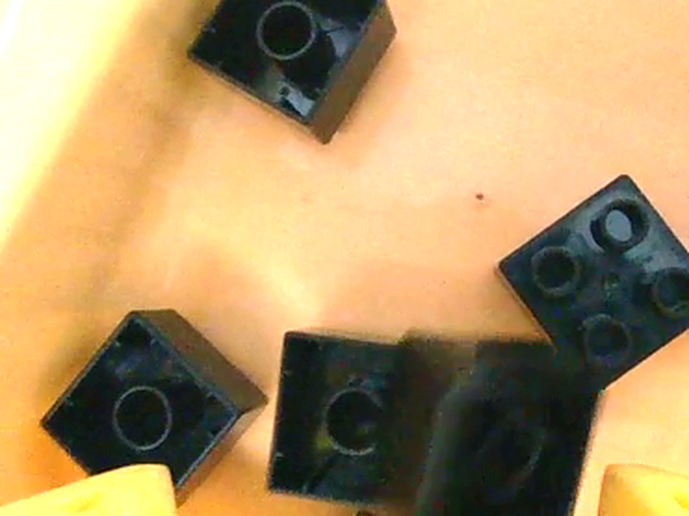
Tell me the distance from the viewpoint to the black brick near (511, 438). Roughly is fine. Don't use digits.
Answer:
one hundred twenty millimetres
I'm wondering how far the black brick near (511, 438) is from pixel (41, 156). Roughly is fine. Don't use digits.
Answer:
ninety-seven millimetres
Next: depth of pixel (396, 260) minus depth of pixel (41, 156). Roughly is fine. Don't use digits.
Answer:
thirty-one millimetres
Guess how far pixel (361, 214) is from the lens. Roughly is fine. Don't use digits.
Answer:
one hundred sixty-eight millimetres
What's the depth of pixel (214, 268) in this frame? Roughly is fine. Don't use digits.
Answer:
one hundred seventy-three millimetres
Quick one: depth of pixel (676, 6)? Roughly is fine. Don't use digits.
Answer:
one hundred fifty-eight millimetres
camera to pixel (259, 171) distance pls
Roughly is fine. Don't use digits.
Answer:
one hundred seventy-two millimetres
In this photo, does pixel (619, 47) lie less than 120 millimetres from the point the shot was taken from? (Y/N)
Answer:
N
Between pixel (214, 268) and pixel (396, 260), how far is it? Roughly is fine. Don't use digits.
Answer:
forty-three millimetres
